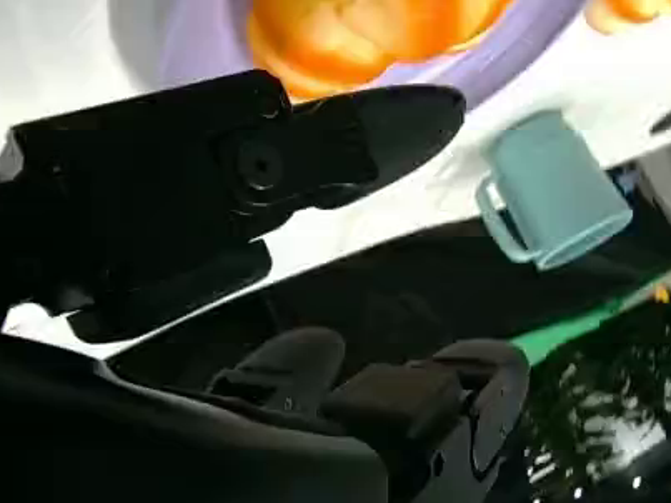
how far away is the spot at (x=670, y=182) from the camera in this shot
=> 2.073 metres.
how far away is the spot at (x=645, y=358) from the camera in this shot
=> 3.973 metres.
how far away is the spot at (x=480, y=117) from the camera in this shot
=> 0.432 metres.
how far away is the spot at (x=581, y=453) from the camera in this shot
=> 4.147 metres.
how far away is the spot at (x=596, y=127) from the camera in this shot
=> 0.558 metres.
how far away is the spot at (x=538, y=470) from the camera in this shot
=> 4.241 metres.
